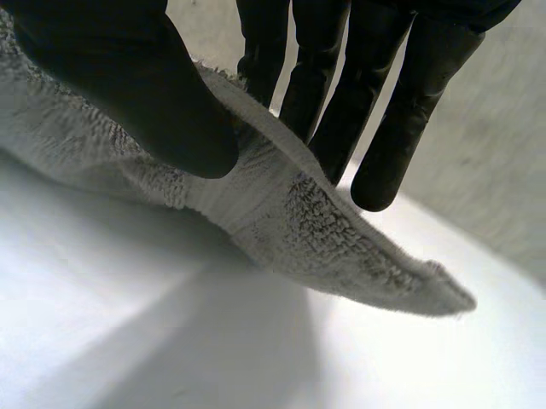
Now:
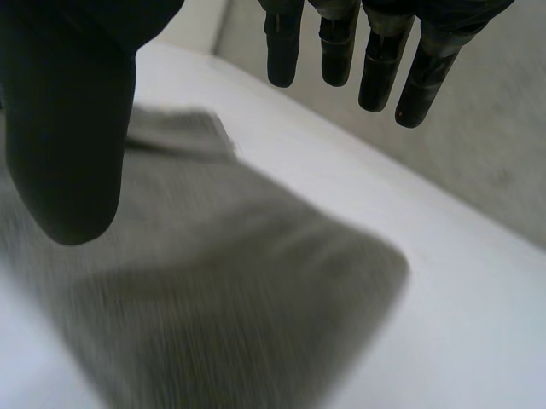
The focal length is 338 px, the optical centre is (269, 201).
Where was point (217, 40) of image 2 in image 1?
out of view
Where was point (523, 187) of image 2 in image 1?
[369, 119]
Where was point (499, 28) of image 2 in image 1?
out of view
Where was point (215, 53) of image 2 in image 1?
out of view
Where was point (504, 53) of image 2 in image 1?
out of view
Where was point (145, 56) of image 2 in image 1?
out of view
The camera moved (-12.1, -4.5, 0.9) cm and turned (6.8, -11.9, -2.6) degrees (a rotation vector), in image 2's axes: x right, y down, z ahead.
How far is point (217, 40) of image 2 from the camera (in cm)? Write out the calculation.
In image 1: out of view, so can't triangulate
Depth by eye ≈ 92.0 cm
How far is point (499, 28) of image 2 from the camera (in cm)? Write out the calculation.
In image 1: out of view, so can't triangulate
Depth by eye ≈ 55.4 cm
